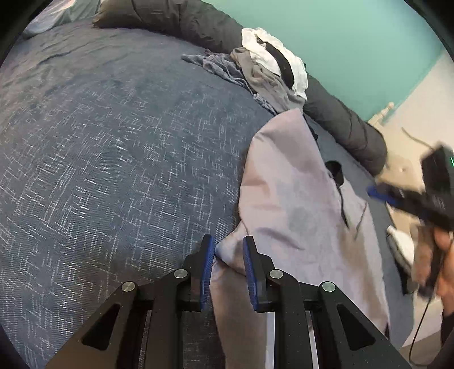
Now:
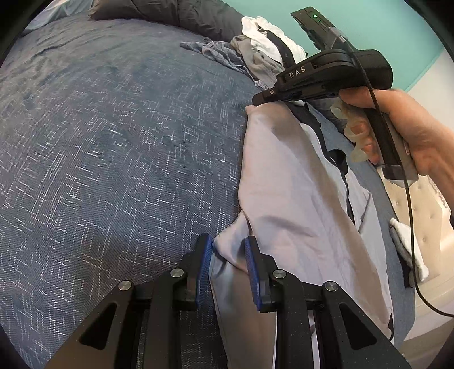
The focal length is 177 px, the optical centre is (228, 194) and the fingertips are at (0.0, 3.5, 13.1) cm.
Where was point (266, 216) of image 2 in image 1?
[265, 226]
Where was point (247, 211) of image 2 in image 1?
[246, 222]
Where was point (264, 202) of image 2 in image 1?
[263, 214]
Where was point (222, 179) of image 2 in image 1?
[220, 193]
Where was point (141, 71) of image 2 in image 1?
[144, 86]
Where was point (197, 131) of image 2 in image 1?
[197, 147]
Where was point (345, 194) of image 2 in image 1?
[340, 205]
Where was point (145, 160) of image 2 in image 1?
[149, 175]
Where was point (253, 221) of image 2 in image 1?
[251, 230]
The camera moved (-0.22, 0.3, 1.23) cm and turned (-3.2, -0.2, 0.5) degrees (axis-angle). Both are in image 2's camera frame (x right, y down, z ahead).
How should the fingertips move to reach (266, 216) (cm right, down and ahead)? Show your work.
Match in image 1: (265, 226)
Lens distortion: small
With the camera's turn undone = (265, 226) rotated by (3.2, 0.2, -0.5) degrees = (266, 216)
Shift in x = 266 - 266 = 0 px, too small to triangulate
Depth ≈ 14.0 cm
Right of the camera = (x - centre x) × depth / focal length = (266 - 228) × 14.0 / 177 = 3.0 cm
Down from the camera = (y - centre y) × depth / focal length = (216 - 194) × 14.0 / 177 = 1.7 cm
From the fingertips = (right, down, depth) - fingertips = (3.0, 1.7, 14.0) - (0.0, 3.5, 13.1) = (3.0, -1.8, 0.9) cm
Between the fingers? maybe
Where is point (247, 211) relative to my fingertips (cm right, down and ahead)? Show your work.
Match in image 1: (246, 222)
Lens distortion: small
With the camera's turn undone = (246, 222) rotated by (3.2, 0.2, -0.5) degrees = (247, 212)
Shift in y = 212 - 211 = 1 px, too small to triangulate
Depth ≈ 13.5 cm
Right of the camera = (x - centre x) × depth / focal length = (247 - 228) × 13.5 / 177 = 1.4 cm
Down from the camera = (y - centre y) × depth / focal length = (211 - 194) × 13.5 / 177 = 1.3 cm
From the fingertips = (right, down, depth) - fingertips = (1.4, 1.3, 13.5) - (0.0, 3.5, 13.1) = (1.4, -2.2, 0.4) cm
Between the fingers? no
